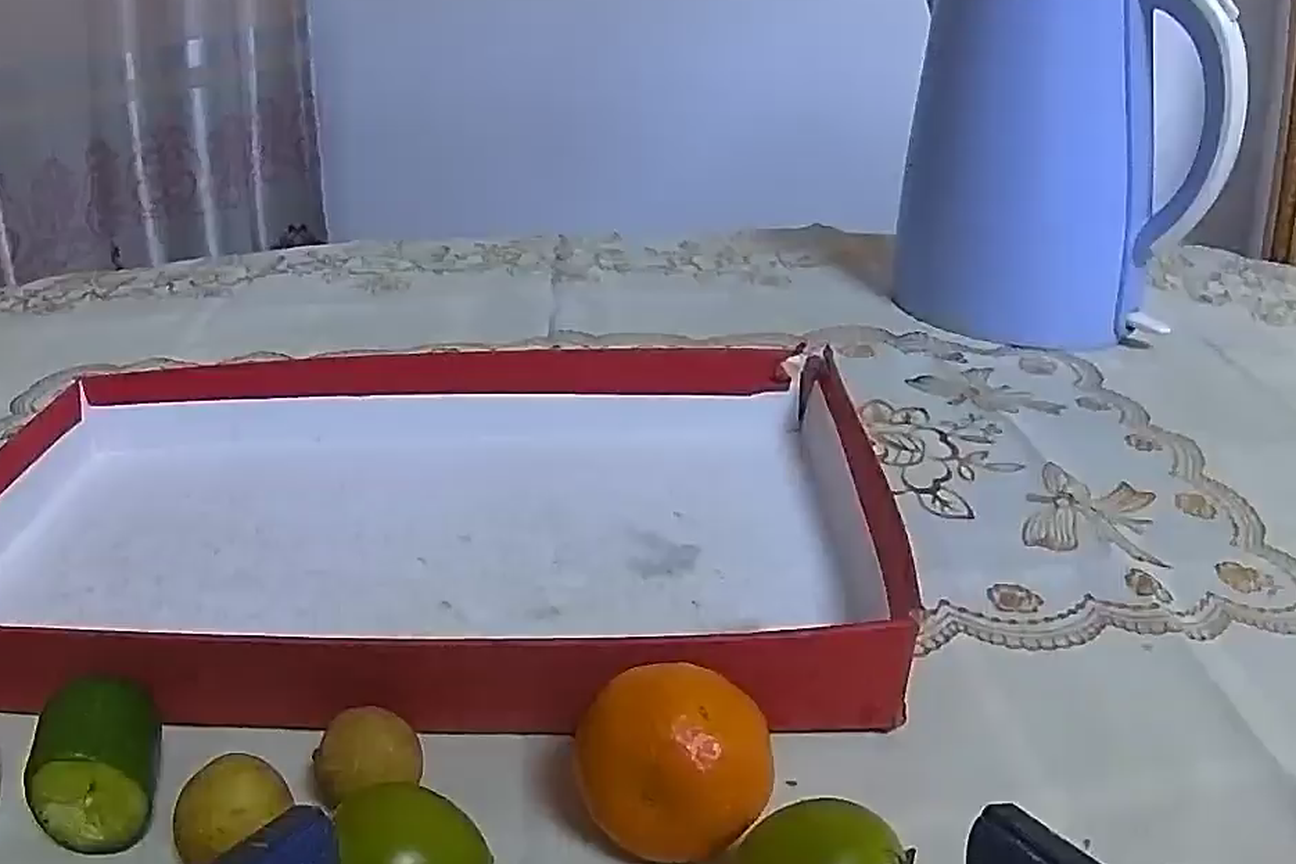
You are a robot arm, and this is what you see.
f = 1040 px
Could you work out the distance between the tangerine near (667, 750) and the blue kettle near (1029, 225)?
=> 42.6 centimeters
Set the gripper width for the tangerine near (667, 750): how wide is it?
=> 4.2 centimeters
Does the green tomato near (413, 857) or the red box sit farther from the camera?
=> the red box
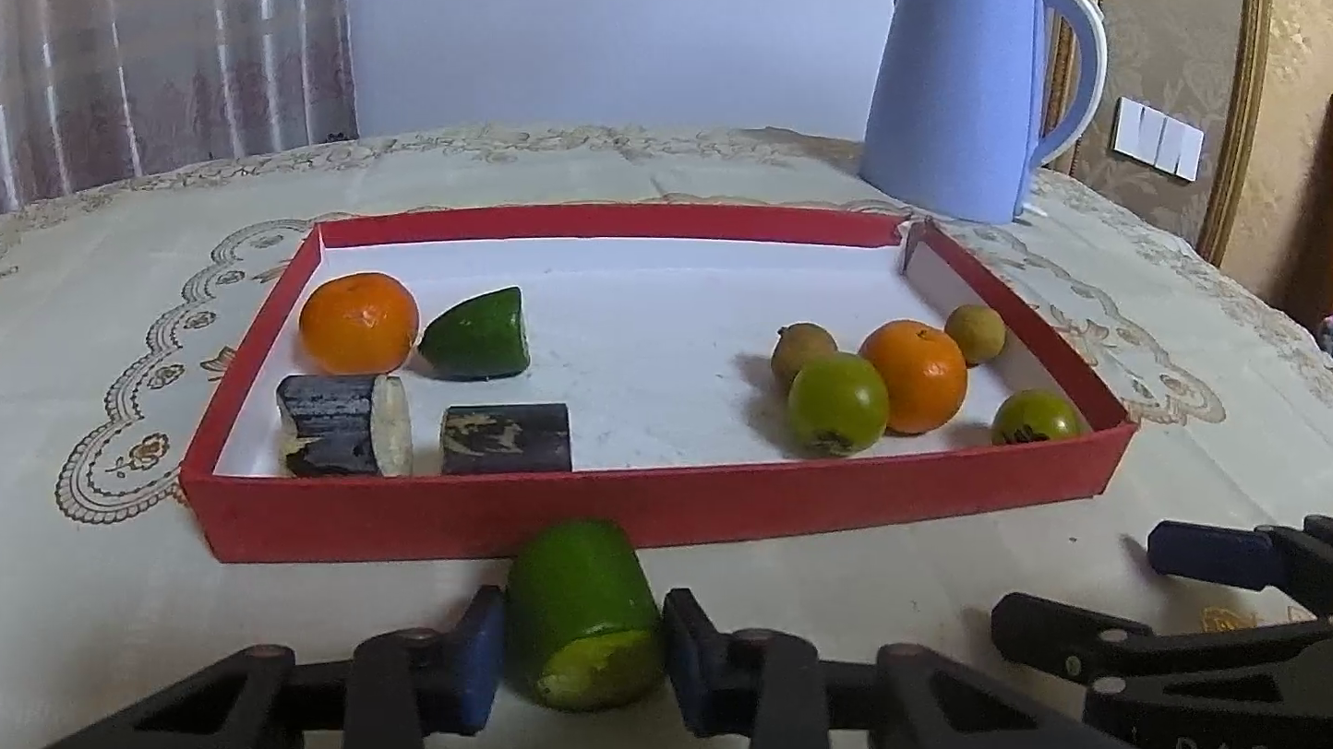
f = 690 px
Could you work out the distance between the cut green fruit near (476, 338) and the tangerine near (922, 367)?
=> 15.5 centimeters
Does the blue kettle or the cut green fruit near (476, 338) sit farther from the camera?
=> the blue kettle
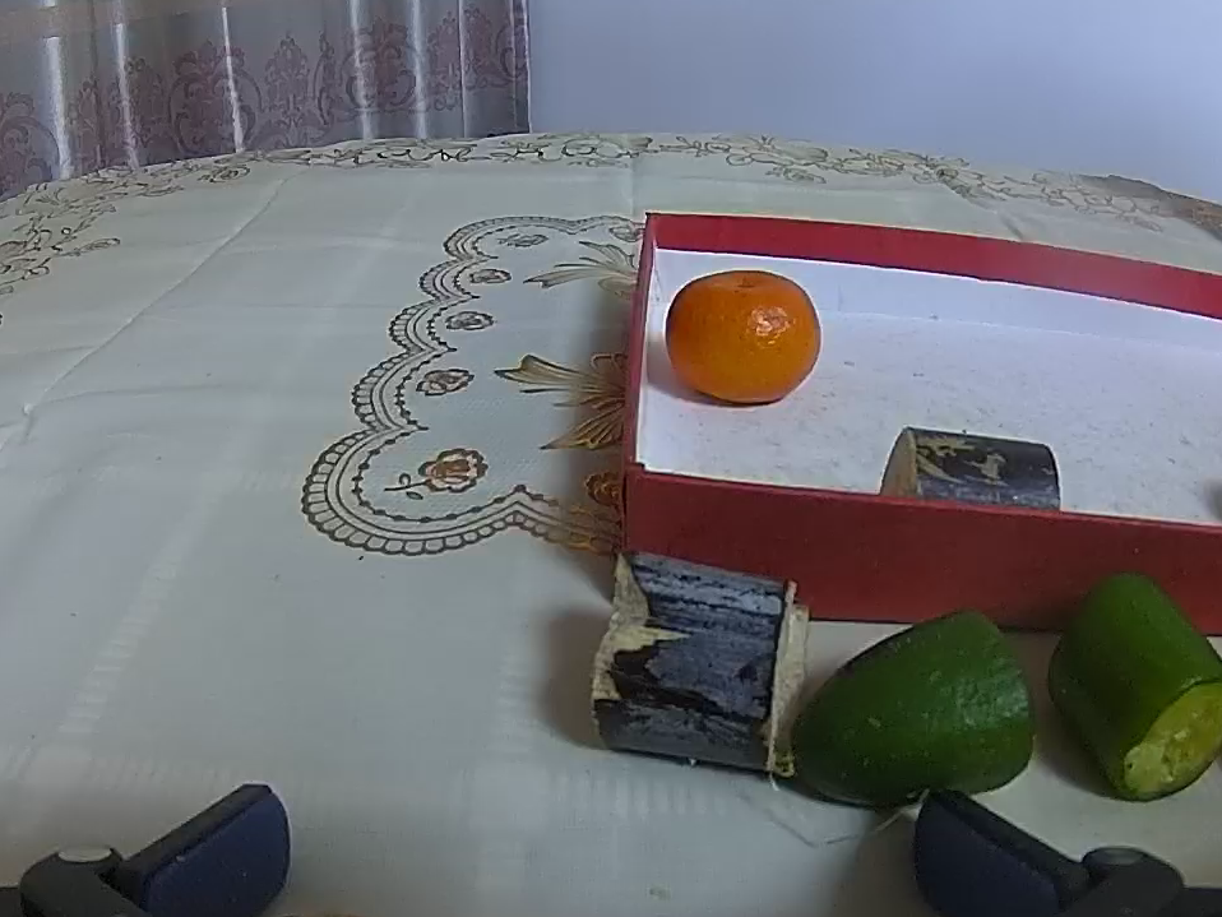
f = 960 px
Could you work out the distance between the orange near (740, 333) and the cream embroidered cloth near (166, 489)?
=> 16.2 centimeters
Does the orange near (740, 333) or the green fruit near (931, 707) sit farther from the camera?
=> the orange
